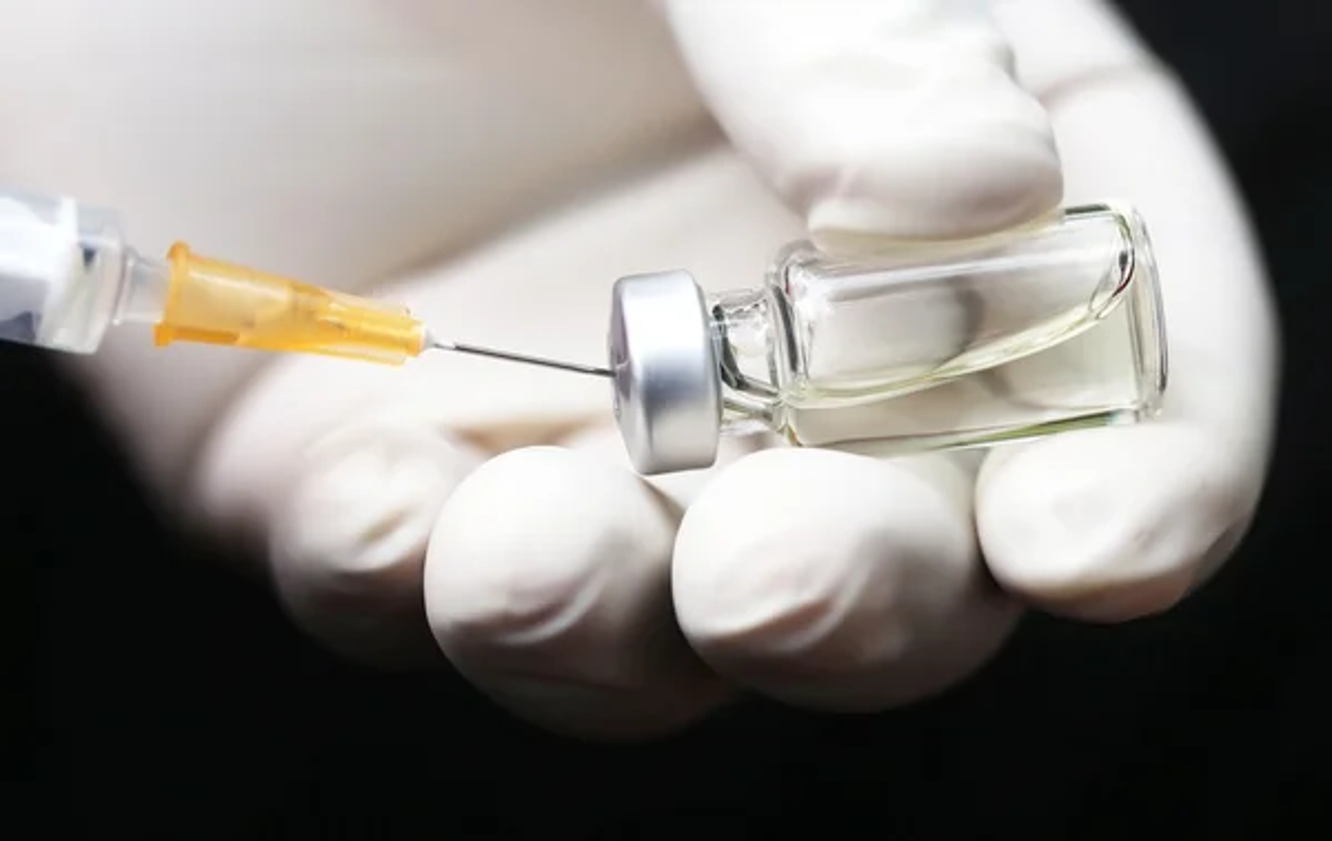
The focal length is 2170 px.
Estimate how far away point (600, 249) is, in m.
0.164
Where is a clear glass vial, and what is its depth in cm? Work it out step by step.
Location: (897, 347)
Endpoints: (613, 378), (1159, 311)
Size in pixels = sqrt((1159 - 613)**2 + (378 - 311)**2) = 550 px
Actual size ~ 3.7 cm
Depth = focal length * actual size / size in pixels = 2170 * 3.7 / 550 = 14.6 cm
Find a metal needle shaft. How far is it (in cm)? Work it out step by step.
Location: (520, 358)
Endpoints: (429, 342), (613, 373)
Size in pixels = sqrt((613 - 429)**2 + (373 - 342)**2) = 187 px
Actual size ~ 1.2 cm
Depth = focal length * actual size / size in pixels = 2170 * 1.2 / 187 = 13.9 cm
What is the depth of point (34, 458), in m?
0.147
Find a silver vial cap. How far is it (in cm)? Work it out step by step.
Location: (664, 373)
Endpoints: (653, 274), (675, 471)
Size in pixels = sqrt((675 - 653)**2 + (471 - 274)**2) = 198 px
Actual size ~ 1.2 cm
Depth = focal length * actual size / size in pixels = 2170 * 1.2 / 198 = 13.2 cm
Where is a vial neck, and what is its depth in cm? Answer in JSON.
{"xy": [751, 358], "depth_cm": 14.8}
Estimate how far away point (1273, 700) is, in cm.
16.1
